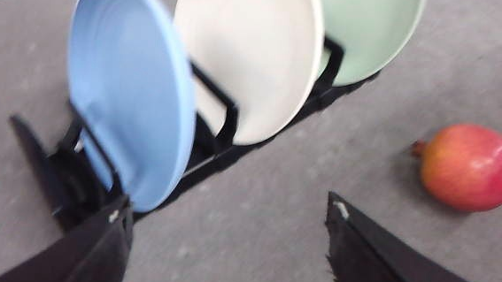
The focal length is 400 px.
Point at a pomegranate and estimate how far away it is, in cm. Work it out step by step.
Position in the image: (461, 158)
Opposite edges: (457, 125), (457, 209)
Size in pixels = 209 − 125 = 84 px
Real size ≈ 7.8 cm
Distance from the camera = focal length × real size / size in pixels = 400 × 7.8 / 84 = 37.1 cm
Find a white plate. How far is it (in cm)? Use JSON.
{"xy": [249, 17], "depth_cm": 42.5}
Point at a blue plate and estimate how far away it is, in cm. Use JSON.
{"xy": [131, 84], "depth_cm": 38.4}
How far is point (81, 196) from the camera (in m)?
0.387
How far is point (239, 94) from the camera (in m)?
0.439
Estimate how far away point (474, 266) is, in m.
0.359
